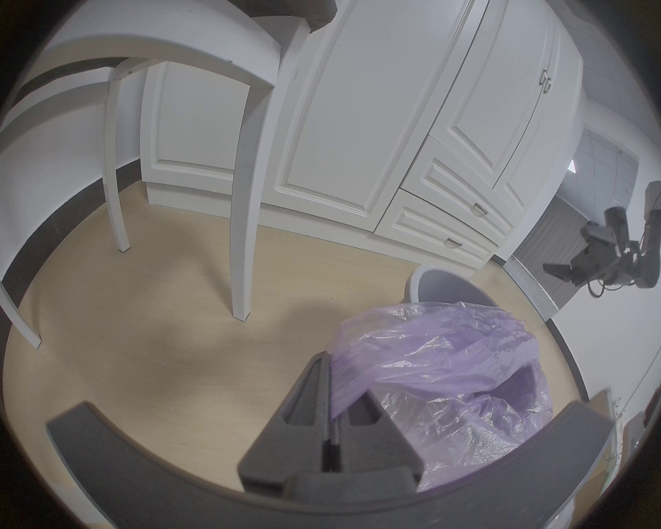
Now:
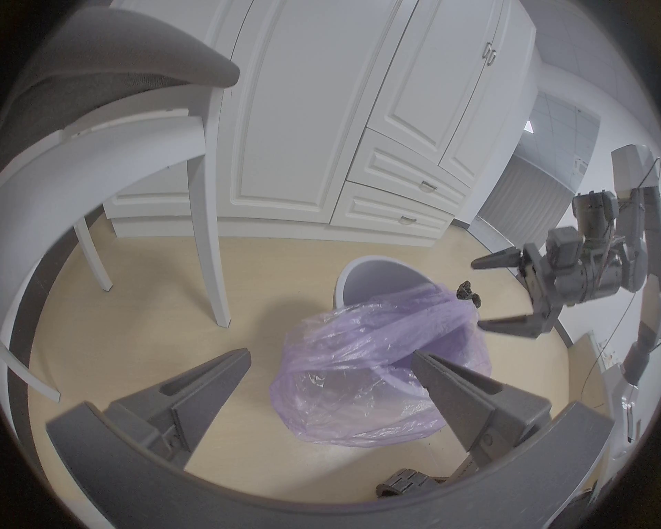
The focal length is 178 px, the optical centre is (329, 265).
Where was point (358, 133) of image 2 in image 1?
[419, 140]
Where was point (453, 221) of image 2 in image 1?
[494, 255]
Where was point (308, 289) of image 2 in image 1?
[343, 298]
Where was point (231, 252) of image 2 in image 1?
[264, 242]
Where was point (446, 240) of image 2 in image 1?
[483, 273]
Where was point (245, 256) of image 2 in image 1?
[279, 248]
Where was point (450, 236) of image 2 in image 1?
[487, 269]
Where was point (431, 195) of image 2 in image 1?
[481, 220]
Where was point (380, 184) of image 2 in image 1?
[433, 199]
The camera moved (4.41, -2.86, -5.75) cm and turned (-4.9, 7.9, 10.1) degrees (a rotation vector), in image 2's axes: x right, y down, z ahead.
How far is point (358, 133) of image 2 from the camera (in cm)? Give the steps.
Match in image 1: (419, 140)
Lens distortion: too large to triangulate
Estimated depth ≈ 46.3 cm
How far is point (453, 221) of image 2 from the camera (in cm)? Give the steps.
Match in image 1: (494, 255)
Lens distortion: too large to triangulate
Estimated depth ≈ 193.0 cm
